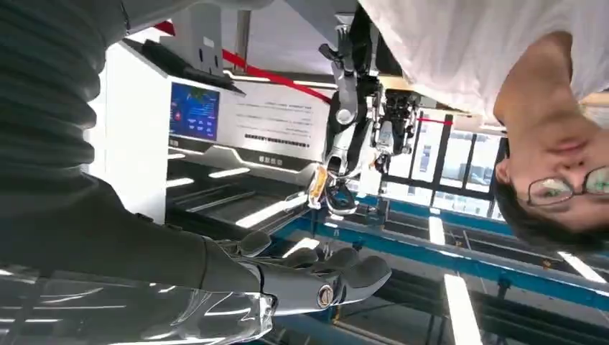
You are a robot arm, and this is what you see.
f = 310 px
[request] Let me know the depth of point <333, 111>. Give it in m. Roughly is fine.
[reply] The camera is 1.81 m from point <333, 111>.
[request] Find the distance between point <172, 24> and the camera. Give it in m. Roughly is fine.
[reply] Depth: 1.23 m.
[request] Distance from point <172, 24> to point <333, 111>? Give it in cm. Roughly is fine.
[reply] It's about 94 cm.
